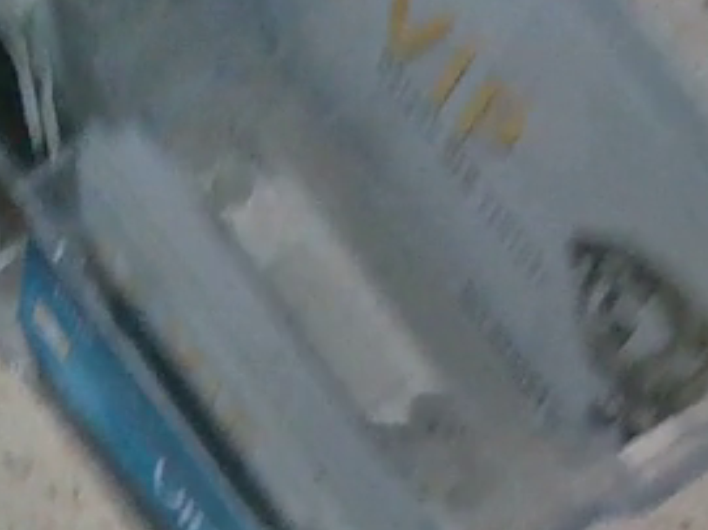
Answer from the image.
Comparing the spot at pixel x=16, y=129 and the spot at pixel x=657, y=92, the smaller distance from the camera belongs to the spot at pixel x=657, y=92.
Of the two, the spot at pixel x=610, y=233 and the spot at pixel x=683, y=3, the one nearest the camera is the spot at pixel x=610, y=233.
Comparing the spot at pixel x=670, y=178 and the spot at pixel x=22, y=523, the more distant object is the spot at pixel x=22, y=523.
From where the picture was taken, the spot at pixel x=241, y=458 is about 17.5 centimetres away.
